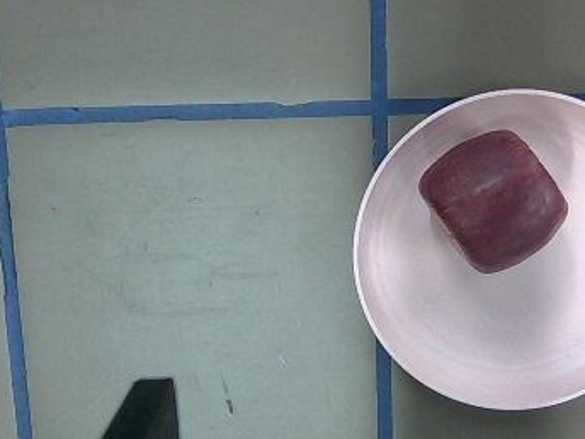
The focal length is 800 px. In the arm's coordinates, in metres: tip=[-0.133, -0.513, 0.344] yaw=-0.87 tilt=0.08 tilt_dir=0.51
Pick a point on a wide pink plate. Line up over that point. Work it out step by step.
Wide pink plate: at (526, 336)
Where the gripper would land: (381, 198)
Error right in the picture ≈ 0.092 m
Error up in the picture ≈ -0.091 m
Picture right, in the arm's axes = (cos(yaw), sin(yaw)) = (cos(-0.87), sin(-0.87)) = (0.645, -0.764)
Picture up, in the arm's axes = (-sin(yaw), cos(yaw)) = (0.764, 0.645)
Move = error right × picture right + error up × picture up = 0.092 × (0.645, -0.764) + (-0.091) × (0.764, 0.645) = (-0.010, -0.129) m
New position = tip + move = (-0.133, -0.513) + (-0.010, -0.129) = (-0.143, -0.642) m
Length of the move = √((-0.010)² + (-0.129)²) = 0.129 m
Lined up before moving (within 0.02 m)? 0.129 ≥ 0.02, so no
